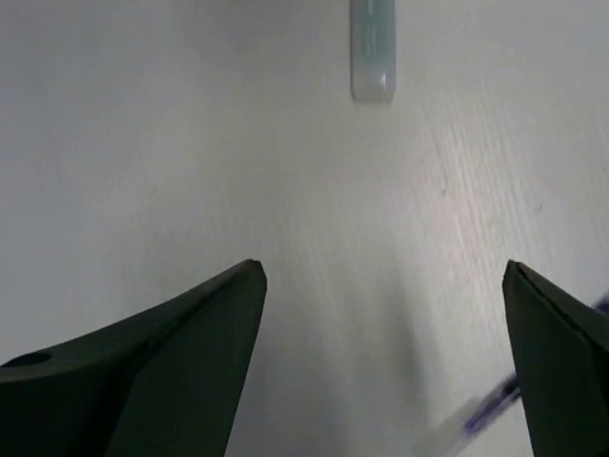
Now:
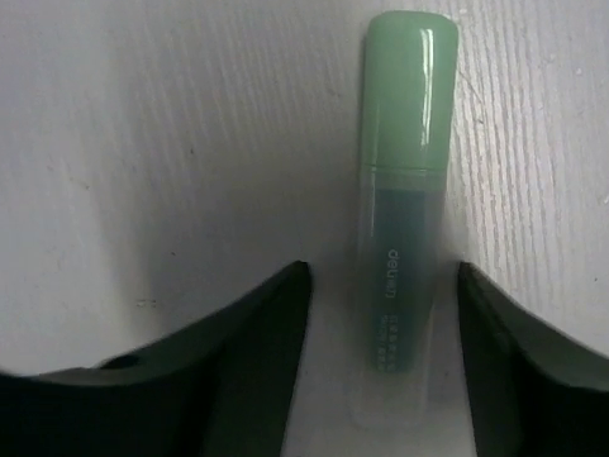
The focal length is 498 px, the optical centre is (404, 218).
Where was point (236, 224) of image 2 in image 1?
[295, 7]
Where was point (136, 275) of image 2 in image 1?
[242, 35]
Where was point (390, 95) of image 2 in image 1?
out of view
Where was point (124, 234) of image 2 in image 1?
[237, 15]
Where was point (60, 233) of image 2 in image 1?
[204, 16]
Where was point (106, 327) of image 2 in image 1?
[224, 64]
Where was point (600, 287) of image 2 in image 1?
[492, 31]
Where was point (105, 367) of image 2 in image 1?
on the gripper
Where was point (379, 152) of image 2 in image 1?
out of view
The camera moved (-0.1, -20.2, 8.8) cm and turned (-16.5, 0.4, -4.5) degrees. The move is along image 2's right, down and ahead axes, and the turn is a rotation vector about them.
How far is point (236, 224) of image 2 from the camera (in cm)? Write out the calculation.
Match in image 1: (295, 7)
Lens distortion: small
Corrected for the turn = (295, 7) rotated by (16.5, -0.4, 4.5) degrees = (296, -203)
Disparity in y = -203 - 224 = -427 px
Pixels from centre = -203 - 218 = -421 px
Depth = (focal length * move down - pixels from centre * move ahead) / disparity = (498 * (-20.2) - (-421) * 8.8) / (-427) = (-10059.6 - (-3704.8)) / (-427) = -6354.8 / (-427) = 14.9 cm
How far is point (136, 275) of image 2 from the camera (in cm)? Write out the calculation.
Match in image 1: (242, 35)
Lens distortion: small
Corrected for the turn = (242, 35) rotated by (16.5, -0.4, 4.5) degrees = (233, -169)
Disparity in y = -169 - 275 = -444 px
Pixels from centre = -169 - 218 = -387 px
Depth = (focal length * move down - pixels from centre * move ahead) / disparity = (498 * (-20.2) - (-387) * 8.8) / (-444) = (-10059.6 - (-3405.6)) / (-444) = -6654 / (-444) = 15.0 cm
